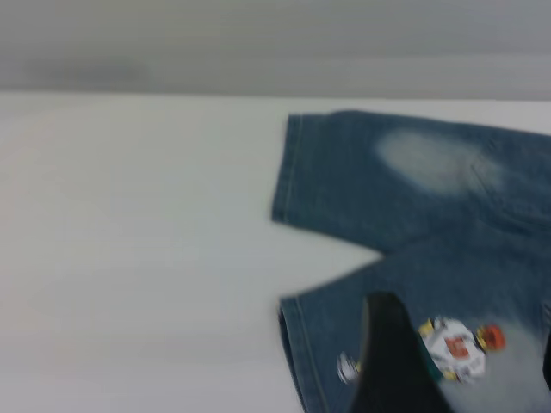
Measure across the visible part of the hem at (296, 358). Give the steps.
Real size ≈ 2.4 cm
Endpoints: (288, 361), (312, 354)
Size in the image = sqrt((312 - 288)^2 + (361 - 354)^2) = 25 px
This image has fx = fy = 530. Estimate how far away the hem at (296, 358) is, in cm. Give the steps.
Distance = focal length * real size / size in the image = 530 * 2.4 / 25 = 50.9 cm
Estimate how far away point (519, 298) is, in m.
0.557
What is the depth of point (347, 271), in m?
0.580
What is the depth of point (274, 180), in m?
0.656
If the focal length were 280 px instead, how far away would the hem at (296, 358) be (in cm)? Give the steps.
Distance = focal length * real size / size in the image = 280 * 2.4 / 25 = 26.9 cm
